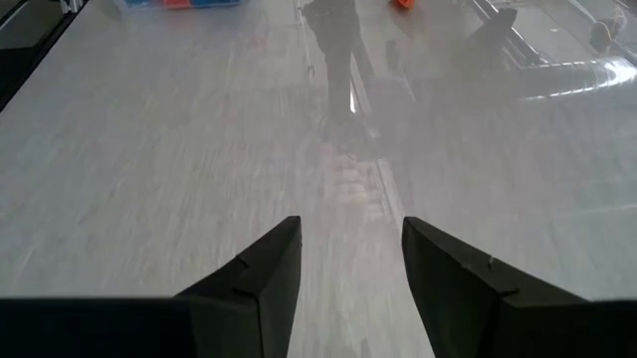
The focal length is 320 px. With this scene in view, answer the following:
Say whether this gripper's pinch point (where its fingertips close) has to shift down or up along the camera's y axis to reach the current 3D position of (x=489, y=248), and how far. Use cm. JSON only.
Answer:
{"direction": "down", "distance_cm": 2.6}

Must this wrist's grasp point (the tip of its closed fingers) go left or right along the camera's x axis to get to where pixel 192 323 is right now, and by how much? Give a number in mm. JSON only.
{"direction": "left", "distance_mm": 25}

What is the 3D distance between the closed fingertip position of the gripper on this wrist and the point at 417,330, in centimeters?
10.8

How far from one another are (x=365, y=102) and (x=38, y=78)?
0.35 metres

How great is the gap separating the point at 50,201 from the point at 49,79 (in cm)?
18.2

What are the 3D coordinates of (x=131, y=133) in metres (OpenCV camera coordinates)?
(-0.165, -0.040, 0.288)

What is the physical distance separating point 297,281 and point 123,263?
0.554ft

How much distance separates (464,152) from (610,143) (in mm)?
119

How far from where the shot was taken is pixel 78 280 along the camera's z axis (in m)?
0.20

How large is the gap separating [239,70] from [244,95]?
0.04 meters

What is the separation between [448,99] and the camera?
0.977 feet

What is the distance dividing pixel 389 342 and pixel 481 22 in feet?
1.23

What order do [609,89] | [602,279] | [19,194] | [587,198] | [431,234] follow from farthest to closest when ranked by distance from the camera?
[609,89], [19,194], [587,198], [602,279], [431,234]

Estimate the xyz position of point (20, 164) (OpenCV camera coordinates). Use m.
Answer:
(-0.249, -0.012, 0.270)

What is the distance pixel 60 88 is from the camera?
1.100 feet

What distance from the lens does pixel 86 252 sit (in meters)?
0.22

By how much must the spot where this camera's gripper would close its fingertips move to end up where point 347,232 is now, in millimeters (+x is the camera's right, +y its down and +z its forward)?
(11, 18, 110)

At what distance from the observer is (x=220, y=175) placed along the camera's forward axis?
254mm

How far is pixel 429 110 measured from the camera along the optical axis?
0.29 m

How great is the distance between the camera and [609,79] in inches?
12.11

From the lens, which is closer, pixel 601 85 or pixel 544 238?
pixel 544 238

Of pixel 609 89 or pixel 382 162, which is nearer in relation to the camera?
pixel 382 162

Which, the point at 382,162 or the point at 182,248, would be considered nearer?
the point at 182,248

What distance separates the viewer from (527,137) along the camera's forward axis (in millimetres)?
265

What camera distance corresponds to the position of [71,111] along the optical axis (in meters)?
0.31

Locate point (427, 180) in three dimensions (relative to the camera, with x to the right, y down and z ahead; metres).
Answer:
(0.083, 0.001, 0.243)

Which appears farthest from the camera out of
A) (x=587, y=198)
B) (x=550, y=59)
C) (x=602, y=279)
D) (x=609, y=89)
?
(x=550, y=59)
